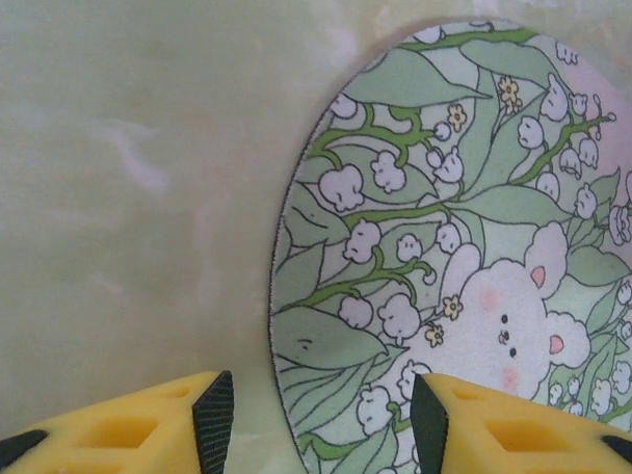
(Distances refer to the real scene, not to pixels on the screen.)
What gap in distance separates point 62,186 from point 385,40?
92 mm

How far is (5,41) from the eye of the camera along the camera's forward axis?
0.080 m

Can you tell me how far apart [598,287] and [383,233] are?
0.095 m

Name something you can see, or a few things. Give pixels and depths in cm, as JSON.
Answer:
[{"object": "bunny", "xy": [506, 315], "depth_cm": 13.0}]

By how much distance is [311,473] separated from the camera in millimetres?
101

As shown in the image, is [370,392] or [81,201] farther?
[370,392]

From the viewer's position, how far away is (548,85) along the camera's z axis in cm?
14.3

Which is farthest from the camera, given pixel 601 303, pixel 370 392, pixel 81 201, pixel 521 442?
pixel 601 303

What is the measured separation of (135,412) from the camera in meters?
0.072

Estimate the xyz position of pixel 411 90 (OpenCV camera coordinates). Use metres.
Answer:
(0.028, -0.043, 0.119)

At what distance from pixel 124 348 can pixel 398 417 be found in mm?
73

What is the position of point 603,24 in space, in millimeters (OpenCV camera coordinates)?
(112, -83, 158)

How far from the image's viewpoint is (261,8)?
10.2 cm

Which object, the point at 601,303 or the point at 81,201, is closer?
the point at 81,201

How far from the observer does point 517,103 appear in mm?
137

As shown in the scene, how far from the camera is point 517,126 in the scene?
13.6 centimetres

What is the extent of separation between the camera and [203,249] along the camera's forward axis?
9.4 centimetres

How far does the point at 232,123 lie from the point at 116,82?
0.085 feet
